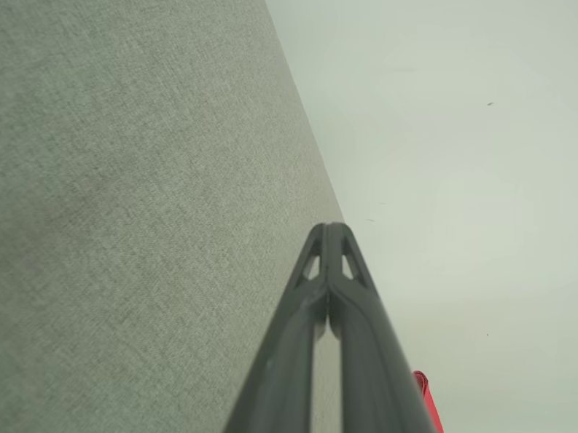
[request] Estimate the camera's range to pixel (108, 63). Answer in centimeters. Number only.
[reply] 14.7
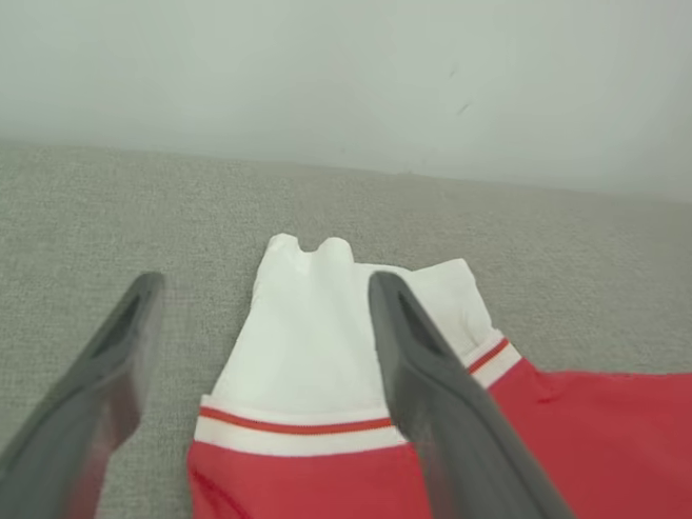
[request] Estimate the camera's range to pixel (663, 272). Answer in centimeters. Number only.
[reply] 40.1
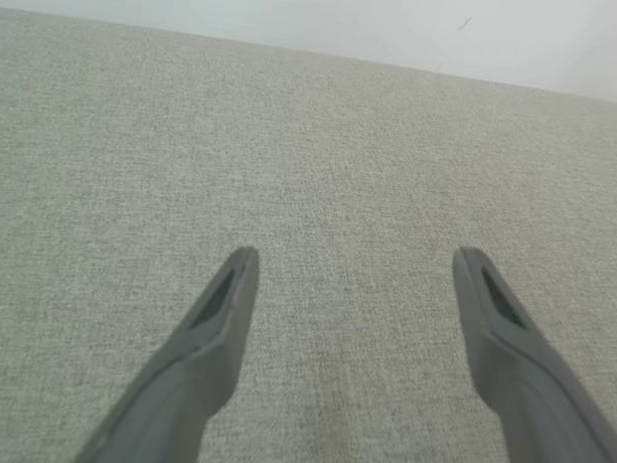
[request] Estimate the camera's range to pixel (279, 23). Answer in centimeters. Number only.
[reply] 50.1
